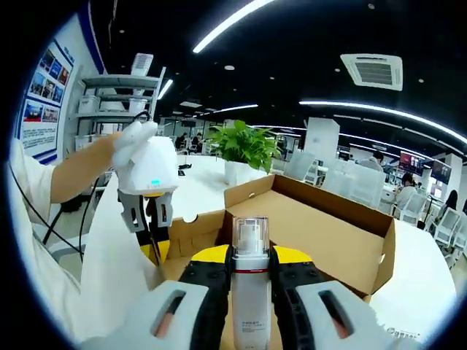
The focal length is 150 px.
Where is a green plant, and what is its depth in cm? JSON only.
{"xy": [242, 144], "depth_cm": 71.7}
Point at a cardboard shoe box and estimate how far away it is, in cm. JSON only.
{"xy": [347, 237], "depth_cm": 20.4}
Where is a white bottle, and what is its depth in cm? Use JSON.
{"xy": [250, 276], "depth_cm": 9.1}
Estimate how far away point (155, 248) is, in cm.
17.8
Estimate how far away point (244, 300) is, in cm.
8.5
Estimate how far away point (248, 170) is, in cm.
76.2
